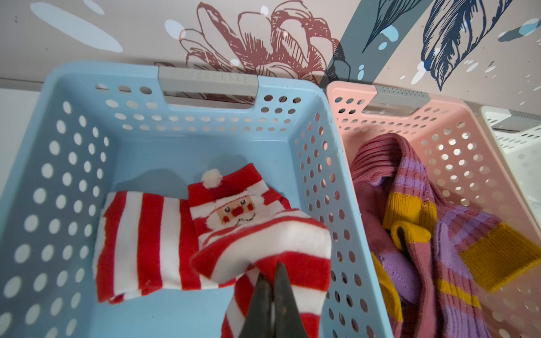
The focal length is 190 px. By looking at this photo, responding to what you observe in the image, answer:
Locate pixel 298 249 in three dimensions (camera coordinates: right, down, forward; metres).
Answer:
(0.014, 0.039, 0.095)

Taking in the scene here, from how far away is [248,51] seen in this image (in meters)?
0.231

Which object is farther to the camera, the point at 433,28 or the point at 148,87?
the point at 433,28

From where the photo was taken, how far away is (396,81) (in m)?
0.303

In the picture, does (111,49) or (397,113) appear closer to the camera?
(111,49)

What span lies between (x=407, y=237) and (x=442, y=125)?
0.620 ft

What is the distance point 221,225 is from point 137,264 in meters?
0.065

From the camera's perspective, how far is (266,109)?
0.198 meters

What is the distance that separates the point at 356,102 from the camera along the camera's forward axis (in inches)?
8.56

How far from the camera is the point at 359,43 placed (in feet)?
0.790

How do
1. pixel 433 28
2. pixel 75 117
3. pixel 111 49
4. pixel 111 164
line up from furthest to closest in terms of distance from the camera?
pixel 433 28
pixel 111 49
pixel 111 164
pixel 75 117

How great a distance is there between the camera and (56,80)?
0.417 feet

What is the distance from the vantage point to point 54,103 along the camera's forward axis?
12.5 centimetres

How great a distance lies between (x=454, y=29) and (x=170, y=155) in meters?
0.377

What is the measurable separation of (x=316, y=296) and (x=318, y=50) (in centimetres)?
25.1

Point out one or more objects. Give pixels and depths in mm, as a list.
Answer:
- striped Santa sock (231, 205): 184 mm
- blue basket (73, 73): 132 mm

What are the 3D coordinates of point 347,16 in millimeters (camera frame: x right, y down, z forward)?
(88, -156, 213)

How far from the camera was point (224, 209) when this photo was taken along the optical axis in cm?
18.0
